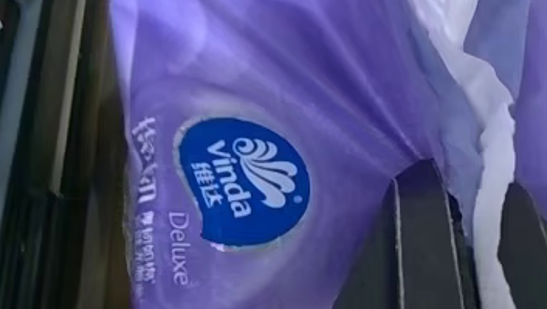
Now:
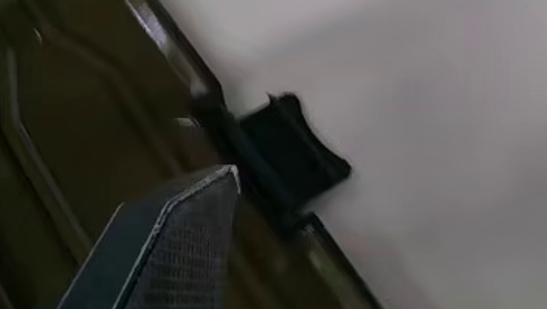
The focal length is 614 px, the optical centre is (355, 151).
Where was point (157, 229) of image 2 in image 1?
on the gripper
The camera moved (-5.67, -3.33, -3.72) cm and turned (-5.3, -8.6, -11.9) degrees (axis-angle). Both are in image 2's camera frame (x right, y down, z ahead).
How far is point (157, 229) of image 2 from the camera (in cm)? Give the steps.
Match in image 1: it moves with the camera, so can't triangulate
Depth by eye ≈ 7.2 cm
